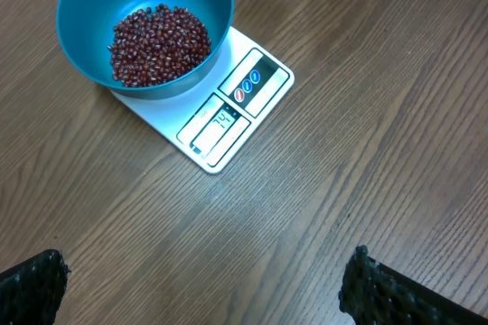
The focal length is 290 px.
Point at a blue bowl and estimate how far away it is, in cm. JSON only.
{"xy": [88, 17], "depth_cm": 30.6}
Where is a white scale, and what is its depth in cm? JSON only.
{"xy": [206, 118], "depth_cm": 32.8}
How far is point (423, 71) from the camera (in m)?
0.341
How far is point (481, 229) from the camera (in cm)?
30.2
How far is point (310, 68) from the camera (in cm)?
35.3
